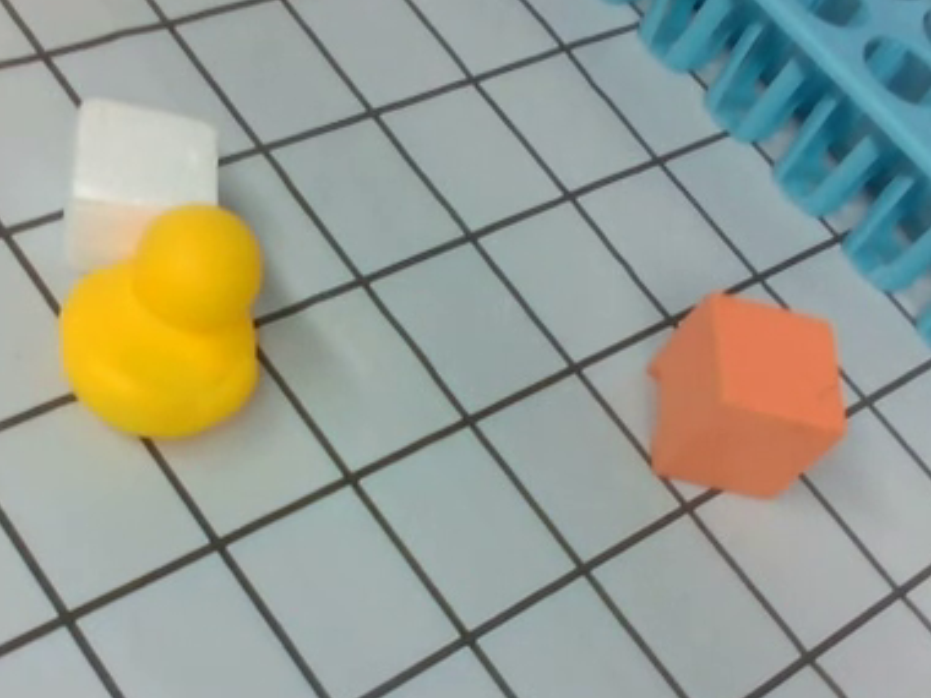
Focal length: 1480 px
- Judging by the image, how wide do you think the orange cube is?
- around 5.2 cm
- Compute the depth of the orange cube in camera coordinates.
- around 36.1 cm
